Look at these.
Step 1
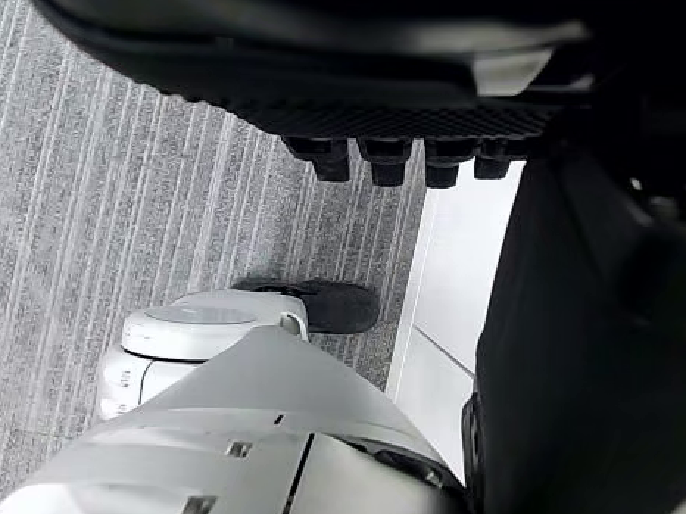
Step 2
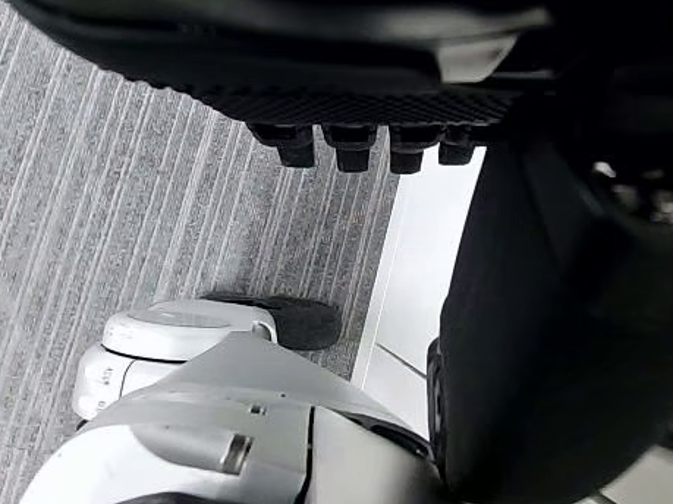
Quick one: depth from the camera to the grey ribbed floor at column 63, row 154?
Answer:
59.0 cm
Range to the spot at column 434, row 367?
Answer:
10.3 cm
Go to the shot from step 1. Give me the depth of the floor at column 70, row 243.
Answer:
59.7 cm
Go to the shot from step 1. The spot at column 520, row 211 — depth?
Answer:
6.2 cm
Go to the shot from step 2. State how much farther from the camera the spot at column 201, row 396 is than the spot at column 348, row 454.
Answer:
4.3 cm
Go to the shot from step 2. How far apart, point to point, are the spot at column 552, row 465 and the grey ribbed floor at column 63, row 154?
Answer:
66.3 cm
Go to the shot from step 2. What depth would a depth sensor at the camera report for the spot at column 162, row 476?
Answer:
8.1 cm
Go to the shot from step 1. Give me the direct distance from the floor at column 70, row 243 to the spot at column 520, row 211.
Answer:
64.1 cm
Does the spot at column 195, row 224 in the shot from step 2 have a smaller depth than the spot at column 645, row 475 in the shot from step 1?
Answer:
no
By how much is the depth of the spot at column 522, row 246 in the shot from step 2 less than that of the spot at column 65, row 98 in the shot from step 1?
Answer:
53.4 cm
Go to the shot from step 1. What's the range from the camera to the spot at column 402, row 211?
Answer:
59.5 cm
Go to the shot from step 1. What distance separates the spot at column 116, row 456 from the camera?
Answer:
10.3 cm
